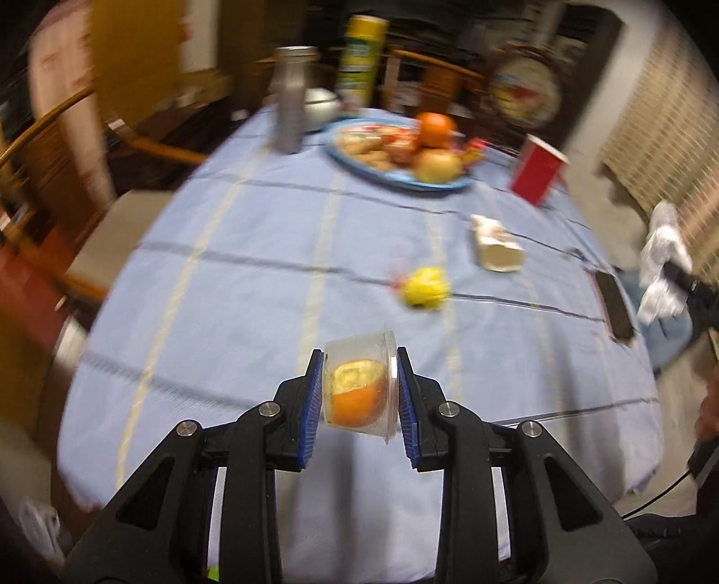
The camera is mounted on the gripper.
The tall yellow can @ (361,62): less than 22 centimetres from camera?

Nope

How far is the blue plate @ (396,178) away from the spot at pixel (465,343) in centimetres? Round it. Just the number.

29

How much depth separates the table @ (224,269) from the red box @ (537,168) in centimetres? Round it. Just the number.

19

